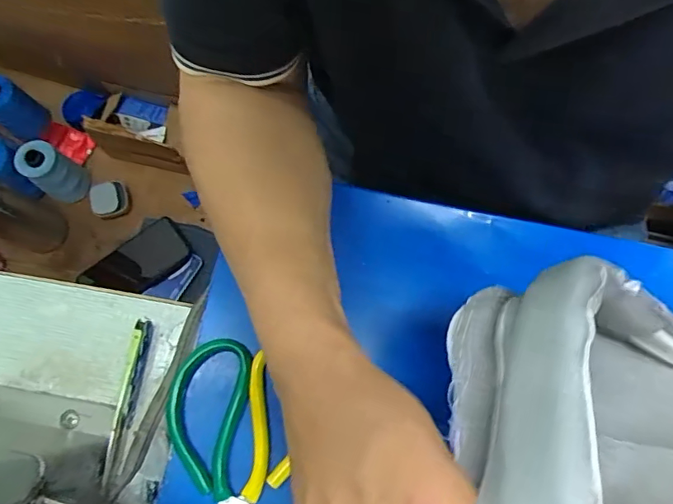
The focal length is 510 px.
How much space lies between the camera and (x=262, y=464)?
34.3 cm

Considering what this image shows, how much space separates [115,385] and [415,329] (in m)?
0.233

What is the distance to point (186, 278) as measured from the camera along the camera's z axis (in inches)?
30.76

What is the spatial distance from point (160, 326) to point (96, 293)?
6.0 centimetres

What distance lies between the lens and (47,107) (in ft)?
2.499

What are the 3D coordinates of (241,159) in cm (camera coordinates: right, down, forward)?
(-5.5, -5.3, 29.0)

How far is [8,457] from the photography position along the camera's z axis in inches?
10.26

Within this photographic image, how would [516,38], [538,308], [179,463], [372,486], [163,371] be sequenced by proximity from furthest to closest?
1. [163,371]
2. [179,463]
3. [516,38]
4. [538,308]
5. [372,486]

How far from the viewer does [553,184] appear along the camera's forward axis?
0.362m

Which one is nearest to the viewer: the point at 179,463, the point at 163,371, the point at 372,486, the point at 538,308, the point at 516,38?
the point at 372,486

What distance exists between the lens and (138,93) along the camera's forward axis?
30.04 inches

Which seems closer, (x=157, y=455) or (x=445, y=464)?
(x=445, y=464)

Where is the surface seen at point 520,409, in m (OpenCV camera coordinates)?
(0.071, 0.061, 0.194)

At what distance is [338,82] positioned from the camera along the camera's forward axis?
32.9 centimetres

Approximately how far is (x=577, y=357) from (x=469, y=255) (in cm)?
21.0

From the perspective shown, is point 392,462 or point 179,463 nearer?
point 392,462

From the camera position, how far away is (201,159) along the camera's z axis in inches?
11.71

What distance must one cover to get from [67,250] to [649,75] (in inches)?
29.94

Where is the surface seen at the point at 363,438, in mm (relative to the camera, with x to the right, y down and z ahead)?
(11, 73, 199)

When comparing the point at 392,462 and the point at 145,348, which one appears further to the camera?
the point at 145,348

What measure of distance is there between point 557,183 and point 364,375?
0.742ft

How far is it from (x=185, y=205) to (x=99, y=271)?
6.62 inches

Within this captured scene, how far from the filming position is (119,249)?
0.794 meters
